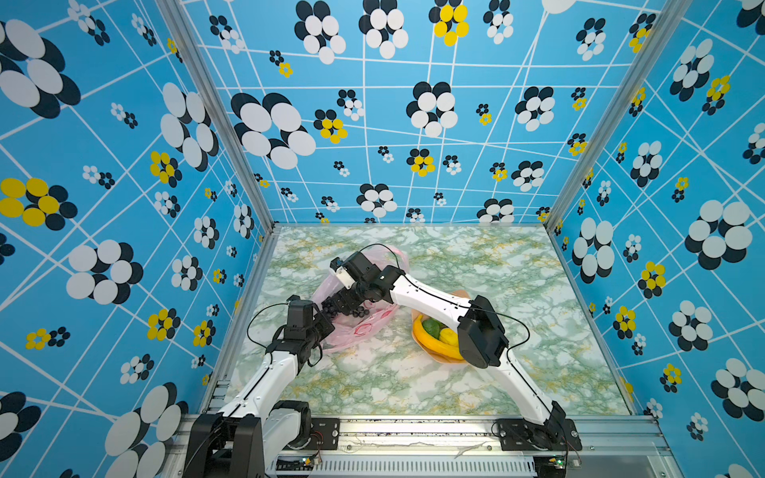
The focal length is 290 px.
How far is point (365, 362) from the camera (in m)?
0.875
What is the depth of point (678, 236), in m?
0.706
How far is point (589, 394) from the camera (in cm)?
81.9
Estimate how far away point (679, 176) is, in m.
0.709
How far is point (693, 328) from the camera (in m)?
0.676
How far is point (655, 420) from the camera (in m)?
0.772
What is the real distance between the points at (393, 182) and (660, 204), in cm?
79.2
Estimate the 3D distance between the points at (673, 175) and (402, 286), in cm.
72.7
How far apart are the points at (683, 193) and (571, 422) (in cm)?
63.1
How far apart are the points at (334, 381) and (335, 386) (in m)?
0.016
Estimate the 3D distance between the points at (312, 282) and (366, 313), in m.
0.242
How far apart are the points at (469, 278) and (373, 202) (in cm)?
48.0
